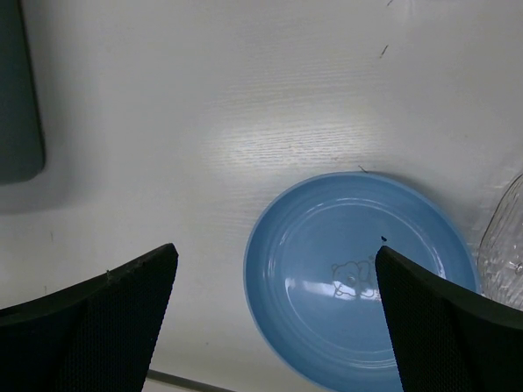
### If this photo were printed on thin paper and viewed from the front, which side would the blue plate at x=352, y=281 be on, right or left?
right

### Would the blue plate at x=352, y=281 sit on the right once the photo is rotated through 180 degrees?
no

